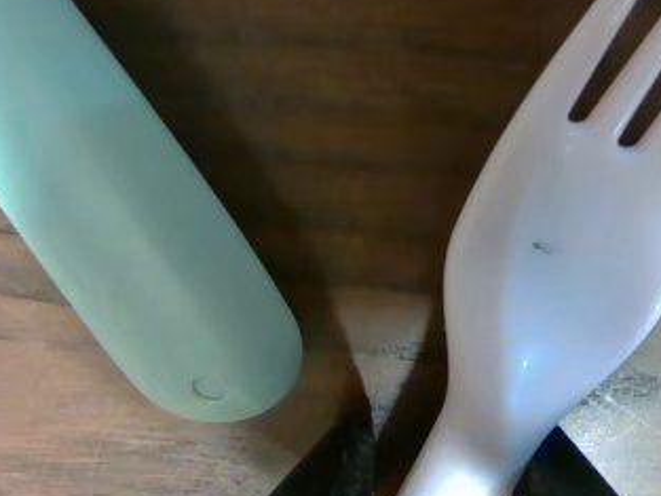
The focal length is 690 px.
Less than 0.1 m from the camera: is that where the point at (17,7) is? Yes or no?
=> Yes.
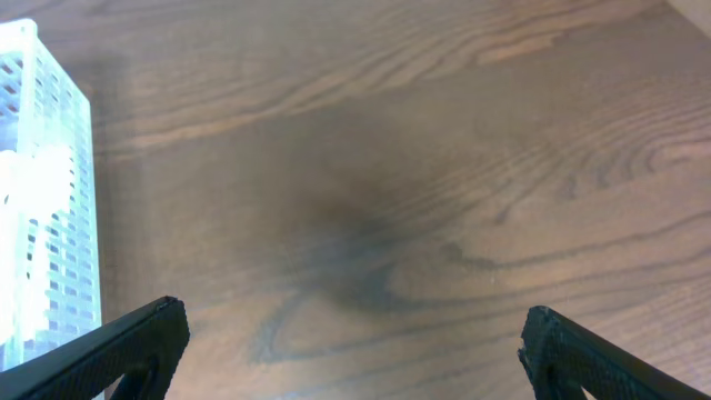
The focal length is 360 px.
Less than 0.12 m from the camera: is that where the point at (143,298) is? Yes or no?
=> No.
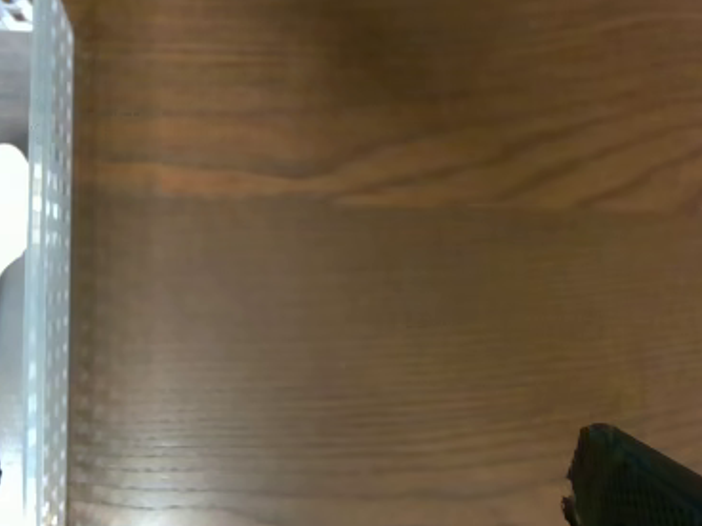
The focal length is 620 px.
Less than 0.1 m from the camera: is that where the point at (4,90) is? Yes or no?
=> No.
